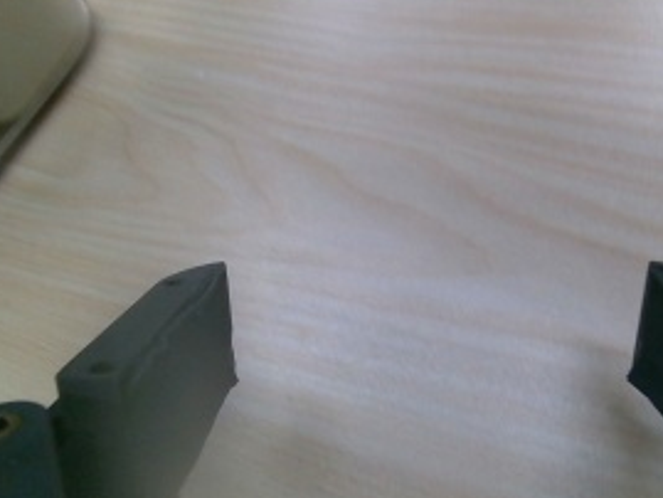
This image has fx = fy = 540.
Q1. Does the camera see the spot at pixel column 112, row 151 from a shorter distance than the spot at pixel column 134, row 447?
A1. No.

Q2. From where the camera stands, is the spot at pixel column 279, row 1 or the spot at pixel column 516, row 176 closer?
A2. spot at pixel column 516, row 176

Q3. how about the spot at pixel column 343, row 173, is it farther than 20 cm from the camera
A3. No.

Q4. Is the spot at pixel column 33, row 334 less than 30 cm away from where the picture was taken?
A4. Yes.

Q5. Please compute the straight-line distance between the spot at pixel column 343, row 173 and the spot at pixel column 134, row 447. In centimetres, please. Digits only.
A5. 9.7

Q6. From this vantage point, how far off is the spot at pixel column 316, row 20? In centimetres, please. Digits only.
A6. 18.2

